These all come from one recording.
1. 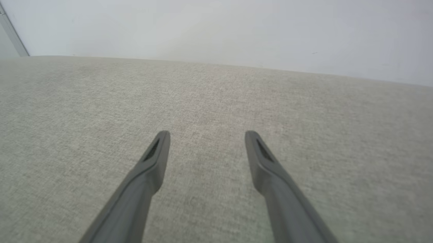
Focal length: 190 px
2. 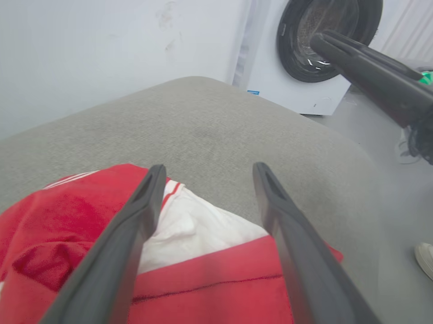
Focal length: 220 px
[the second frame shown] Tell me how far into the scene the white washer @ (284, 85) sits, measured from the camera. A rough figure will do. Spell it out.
One hundred three centimetres

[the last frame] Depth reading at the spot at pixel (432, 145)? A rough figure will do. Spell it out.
Fourteen centimetres

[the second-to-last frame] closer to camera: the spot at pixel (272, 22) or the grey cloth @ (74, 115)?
The grey cloth @ (74, 115)

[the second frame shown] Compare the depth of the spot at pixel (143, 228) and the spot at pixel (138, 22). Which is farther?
The spot at pixel (138, 22)

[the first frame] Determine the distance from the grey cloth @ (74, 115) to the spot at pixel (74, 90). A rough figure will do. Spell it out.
Seven centimetres

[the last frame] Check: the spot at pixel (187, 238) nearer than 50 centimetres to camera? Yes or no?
Yes

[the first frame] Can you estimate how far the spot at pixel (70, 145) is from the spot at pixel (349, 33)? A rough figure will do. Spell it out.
Forty-nine centimetres

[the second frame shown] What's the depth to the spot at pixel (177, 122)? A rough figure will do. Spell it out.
Forty centimetres

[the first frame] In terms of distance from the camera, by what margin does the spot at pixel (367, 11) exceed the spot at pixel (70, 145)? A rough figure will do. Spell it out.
Twenty-two centimetres

